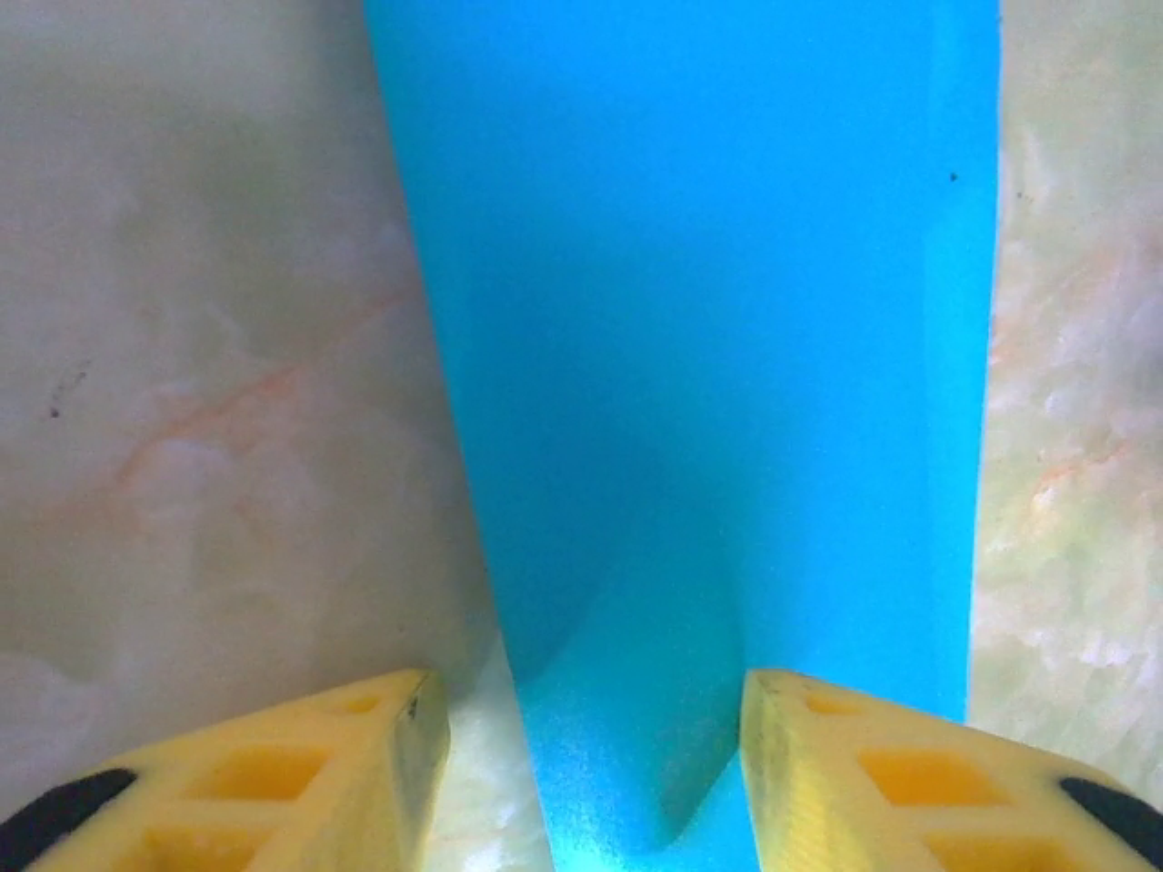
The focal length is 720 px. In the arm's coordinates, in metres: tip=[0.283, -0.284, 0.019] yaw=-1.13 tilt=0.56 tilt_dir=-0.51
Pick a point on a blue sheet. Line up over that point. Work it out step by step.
Blue sheet: at (704, 218)
Spot straight below the gripper: (574, 643)
Gap right in the picture ≈ 0.018 m
Gap up in the picture ≈ 0.058 m
Picture right, in the arm's axes = (cos(yaw), sin(yaw)) = (cos(-1.13), sin(-1.13)) = (0.427, -0.904)
Picture up, in the arm's axes = (-sin(yaw), cos(yaw)) = (0.904, 0.427)
Move = gap right × picture right + gap up × picture up = 0.018 × (0.427, -0.904) + 0.058 × (0.904, 0.427) = (0.060, 0.008) m
Target = tip + move = (0.283, -0.284) + (0.060, 0.008) = (0.343, -0.276) m
Length of the move = √(0.060² + 0.008²) = 0.061 m
Lined up already (within 0.02 m)? 0.061 ≥ 0.02, so no
